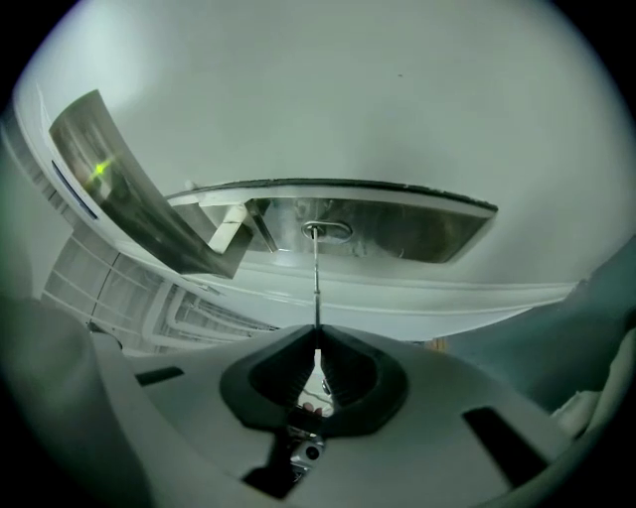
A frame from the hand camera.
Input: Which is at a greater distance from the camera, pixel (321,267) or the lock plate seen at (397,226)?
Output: pixel (321,267)
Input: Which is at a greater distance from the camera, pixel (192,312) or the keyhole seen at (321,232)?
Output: pixel (192,312)
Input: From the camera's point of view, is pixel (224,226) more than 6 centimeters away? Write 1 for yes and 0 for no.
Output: 1
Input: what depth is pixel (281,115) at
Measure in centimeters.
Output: 5.7
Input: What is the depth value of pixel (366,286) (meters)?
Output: 0.209
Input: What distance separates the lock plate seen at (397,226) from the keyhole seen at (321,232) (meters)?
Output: 0.054
